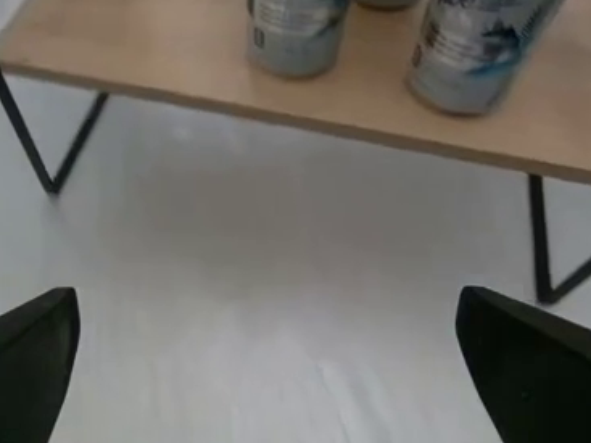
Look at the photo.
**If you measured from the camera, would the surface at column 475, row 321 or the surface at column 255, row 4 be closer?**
surface at column 475, row 321

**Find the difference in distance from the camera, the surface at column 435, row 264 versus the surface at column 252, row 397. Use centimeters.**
7.3

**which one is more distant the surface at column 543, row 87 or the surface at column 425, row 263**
surface at column 425, row 263

